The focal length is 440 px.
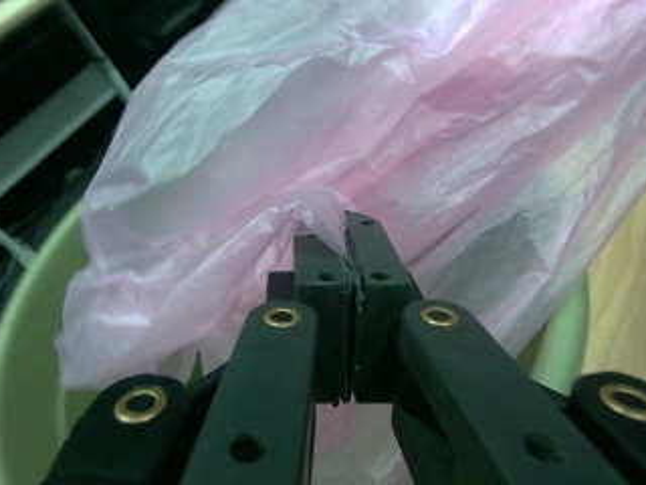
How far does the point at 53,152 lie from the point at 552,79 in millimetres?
2152

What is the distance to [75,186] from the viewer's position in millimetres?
1898

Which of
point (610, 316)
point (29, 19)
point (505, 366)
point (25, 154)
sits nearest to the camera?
point (505, 366)

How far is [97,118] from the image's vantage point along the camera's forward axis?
1968 millimetres

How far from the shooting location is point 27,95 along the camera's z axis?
5.473ft

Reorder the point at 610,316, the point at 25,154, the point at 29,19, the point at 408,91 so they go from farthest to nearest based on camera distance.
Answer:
the point at 25,154, the point at 29,19, the point at 610,316, the point at 408,91

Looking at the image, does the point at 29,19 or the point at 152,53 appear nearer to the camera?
the point at 29,19

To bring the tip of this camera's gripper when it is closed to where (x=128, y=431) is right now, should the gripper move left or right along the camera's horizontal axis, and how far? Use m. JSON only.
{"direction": "left", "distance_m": 0.027}

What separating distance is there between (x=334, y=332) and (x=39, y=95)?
2.080 metres

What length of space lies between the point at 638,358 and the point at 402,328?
0.285 meters

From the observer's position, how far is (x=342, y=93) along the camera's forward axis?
121 mm

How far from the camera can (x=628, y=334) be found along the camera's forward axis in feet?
0.970

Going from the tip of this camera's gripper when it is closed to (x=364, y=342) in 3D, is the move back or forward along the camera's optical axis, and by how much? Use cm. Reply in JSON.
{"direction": "back", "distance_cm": 3.0}

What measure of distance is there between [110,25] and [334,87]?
2.136m

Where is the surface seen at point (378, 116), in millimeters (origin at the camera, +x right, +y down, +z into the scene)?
(15, -34, 120)

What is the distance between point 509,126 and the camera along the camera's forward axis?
12.3 centimetres

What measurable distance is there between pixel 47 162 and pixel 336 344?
2155 millimetres

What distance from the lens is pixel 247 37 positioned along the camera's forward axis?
0.446ft

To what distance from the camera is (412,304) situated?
0.081m

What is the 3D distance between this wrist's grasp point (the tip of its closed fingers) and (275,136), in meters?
0.039

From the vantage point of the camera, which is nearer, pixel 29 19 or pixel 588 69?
pixel 588 69

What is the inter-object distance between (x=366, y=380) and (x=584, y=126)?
95mm

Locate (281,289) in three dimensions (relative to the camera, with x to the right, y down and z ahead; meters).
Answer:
(-0.009, 0.010, 0.093)

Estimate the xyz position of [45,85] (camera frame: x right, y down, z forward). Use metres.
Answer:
(-1.133, -0.639, 1.715)

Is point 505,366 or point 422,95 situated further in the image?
point 422,95

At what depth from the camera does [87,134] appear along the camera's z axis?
195.4 centimetres

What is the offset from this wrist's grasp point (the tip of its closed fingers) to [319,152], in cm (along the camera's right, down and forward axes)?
(-0.4, -3.2, 0.5)
